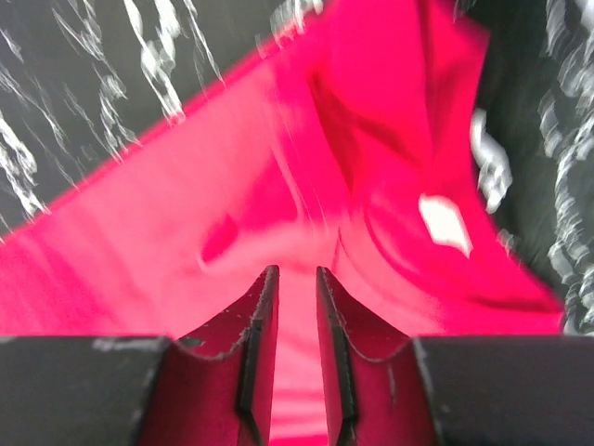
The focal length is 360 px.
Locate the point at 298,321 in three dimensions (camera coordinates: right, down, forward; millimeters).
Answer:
(-2, 75, 289)

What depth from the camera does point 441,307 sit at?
23.4cm

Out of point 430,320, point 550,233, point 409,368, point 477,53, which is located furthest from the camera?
point 430,320

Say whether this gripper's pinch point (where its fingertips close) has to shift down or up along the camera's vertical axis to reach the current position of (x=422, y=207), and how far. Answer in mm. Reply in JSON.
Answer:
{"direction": "up", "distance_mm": 31}

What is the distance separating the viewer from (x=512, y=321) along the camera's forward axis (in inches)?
8.52

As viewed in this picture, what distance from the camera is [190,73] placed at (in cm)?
24.2

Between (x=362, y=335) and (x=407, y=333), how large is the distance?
0.191 m

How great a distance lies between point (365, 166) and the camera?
209 millimetres

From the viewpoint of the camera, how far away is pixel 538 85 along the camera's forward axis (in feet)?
0.571

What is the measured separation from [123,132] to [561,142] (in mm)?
290

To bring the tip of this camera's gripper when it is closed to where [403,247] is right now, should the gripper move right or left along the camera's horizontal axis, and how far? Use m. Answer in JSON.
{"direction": "right", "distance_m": 0.066}

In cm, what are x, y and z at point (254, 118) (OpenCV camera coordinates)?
(-3.0, -7.0, 23.5)

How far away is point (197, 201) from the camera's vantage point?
0.918ft

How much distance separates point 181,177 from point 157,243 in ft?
0.235

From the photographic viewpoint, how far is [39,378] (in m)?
0.032

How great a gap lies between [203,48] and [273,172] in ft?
0.295

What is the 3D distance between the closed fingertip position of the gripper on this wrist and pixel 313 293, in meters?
0.127

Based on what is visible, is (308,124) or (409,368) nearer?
(409,368)

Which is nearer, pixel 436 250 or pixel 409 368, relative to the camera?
pixel 409 368

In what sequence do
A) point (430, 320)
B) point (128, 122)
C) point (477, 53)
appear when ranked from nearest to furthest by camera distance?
point (477, 53), point (430, 320), point (128, 122)

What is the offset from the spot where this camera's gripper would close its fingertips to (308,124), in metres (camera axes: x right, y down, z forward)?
(0.006, -0.073, 0.041)

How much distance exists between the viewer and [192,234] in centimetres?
29.4

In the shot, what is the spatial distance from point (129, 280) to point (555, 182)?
346mm

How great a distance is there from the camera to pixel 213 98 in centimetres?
24.2

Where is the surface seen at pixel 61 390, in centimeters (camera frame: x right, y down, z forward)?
(-2.1, 1.4, 3.1)

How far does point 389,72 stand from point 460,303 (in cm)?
14.5

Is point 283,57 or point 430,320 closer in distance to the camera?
point 283,57
